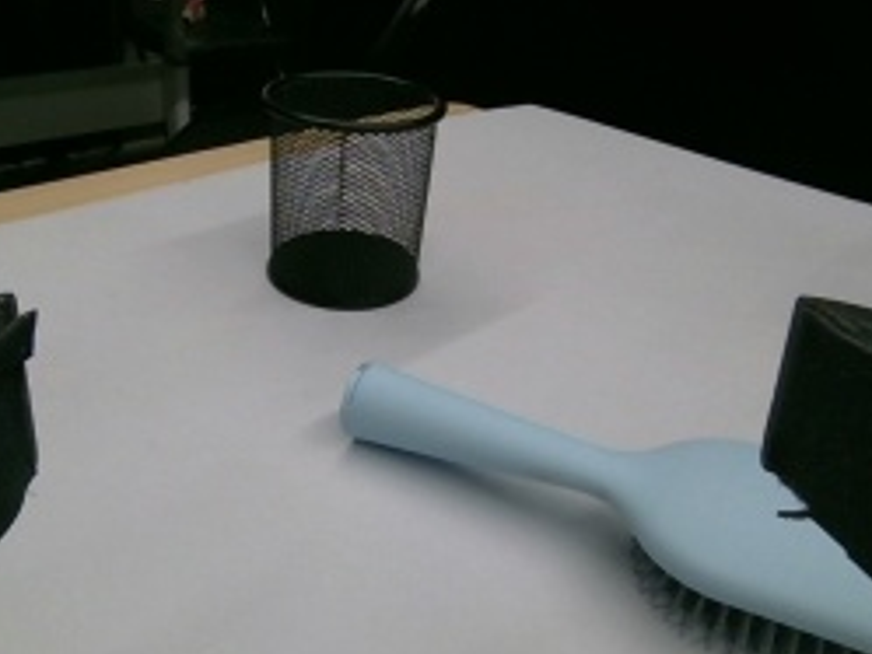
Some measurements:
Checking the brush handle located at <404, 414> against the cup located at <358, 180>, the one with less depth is the brush handle.
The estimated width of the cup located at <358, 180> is 7.6 cm.
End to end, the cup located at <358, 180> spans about 12.9 cm.
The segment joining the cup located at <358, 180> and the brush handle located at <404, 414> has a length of 12.4 cm.
